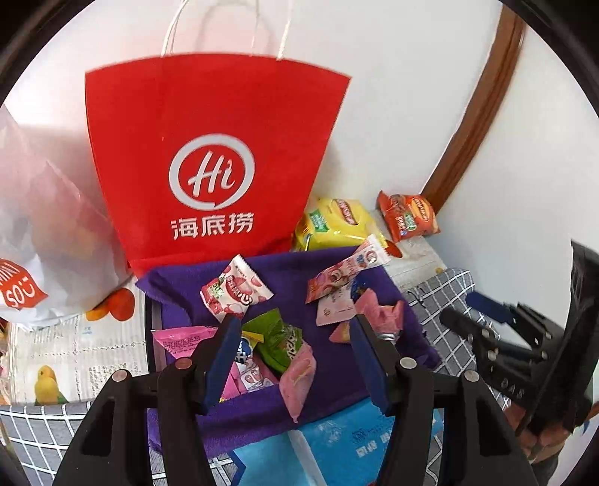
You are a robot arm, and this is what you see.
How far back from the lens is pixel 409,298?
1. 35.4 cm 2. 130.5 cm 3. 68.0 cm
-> 1
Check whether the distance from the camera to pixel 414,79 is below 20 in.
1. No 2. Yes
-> 2
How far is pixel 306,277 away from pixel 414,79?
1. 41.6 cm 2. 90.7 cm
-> 1
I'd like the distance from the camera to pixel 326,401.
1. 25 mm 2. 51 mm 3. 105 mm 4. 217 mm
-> 4
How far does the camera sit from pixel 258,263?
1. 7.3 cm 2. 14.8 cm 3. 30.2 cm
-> 3
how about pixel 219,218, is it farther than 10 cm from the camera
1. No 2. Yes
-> 2
